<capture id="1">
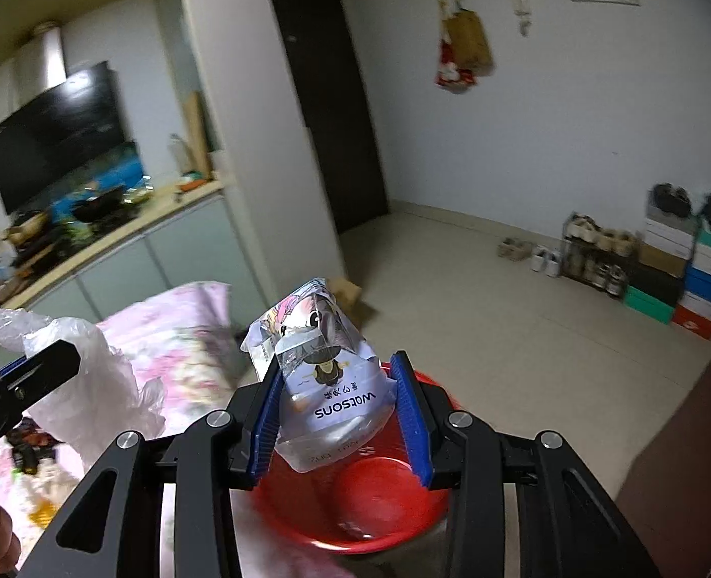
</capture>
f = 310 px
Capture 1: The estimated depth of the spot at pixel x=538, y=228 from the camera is 161 cm.
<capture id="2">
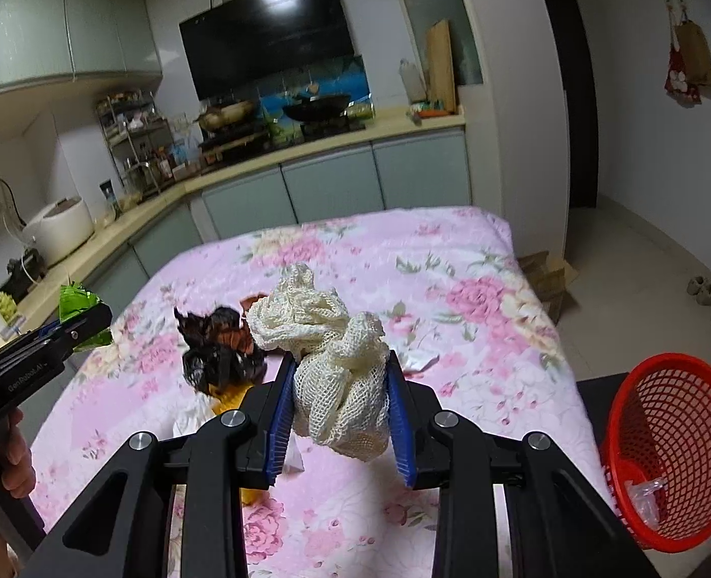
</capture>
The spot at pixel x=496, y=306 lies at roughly 30 cm from the camera.
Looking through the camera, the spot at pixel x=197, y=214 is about 120 cm away.
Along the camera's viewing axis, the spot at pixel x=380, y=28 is 122 cm out.
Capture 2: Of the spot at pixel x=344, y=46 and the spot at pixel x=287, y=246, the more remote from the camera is the spot at pixel x=344, y=46.
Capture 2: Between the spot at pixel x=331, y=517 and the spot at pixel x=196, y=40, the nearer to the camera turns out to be the spot at pixel x=331, y=517.
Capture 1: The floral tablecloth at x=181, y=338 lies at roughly 42 cm from the camera.
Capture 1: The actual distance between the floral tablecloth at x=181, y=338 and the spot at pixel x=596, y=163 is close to 177 cm.
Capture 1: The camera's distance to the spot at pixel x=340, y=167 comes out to 217 cm.
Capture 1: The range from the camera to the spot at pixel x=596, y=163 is 112 cm.
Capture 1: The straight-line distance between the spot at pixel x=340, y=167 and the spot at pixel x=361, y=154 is 22 cm.
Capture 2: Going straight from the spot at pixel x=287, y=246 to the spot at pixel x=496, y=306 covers 35 cm.
